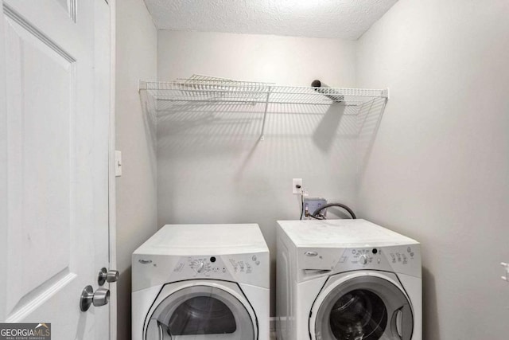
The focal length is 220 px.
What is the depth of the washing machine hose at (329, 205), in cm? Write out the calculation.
Edge pixels: (310, 215), (356, 215)
True size ~ 37.7 cm
Size in pixels = 356 - 310 = 46 px
Distance = focal length * true size / size in pixels = 220 * 37.7 / 46 = 180.3 cm
